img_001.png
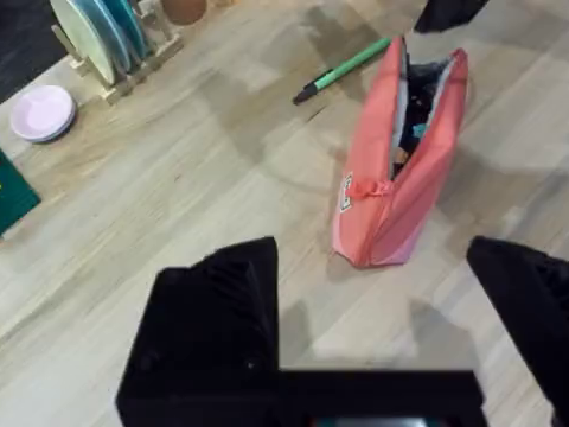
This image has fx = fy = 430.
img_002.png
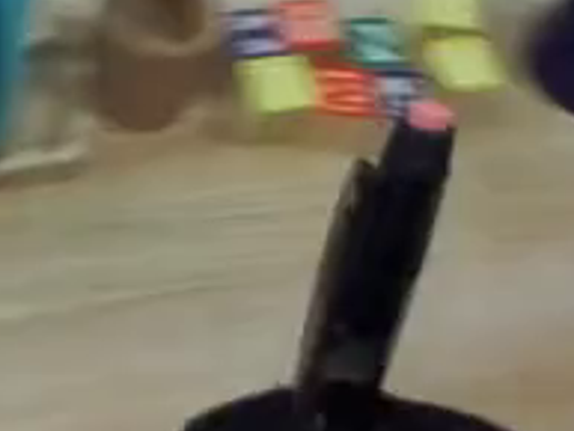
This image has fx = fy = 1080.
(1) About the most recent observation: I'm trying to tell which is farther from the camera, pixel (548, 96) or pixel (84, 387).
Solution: Pixel (548, 96).
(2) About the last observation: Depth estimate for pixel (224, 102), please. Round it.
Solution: Roughly 22 inches.
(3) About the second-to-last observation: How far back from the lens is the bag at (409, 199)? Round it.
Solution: Roughly 15 inches.
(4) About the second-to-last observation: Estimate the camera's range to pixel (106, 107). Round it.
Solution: Roughly 21 inches.
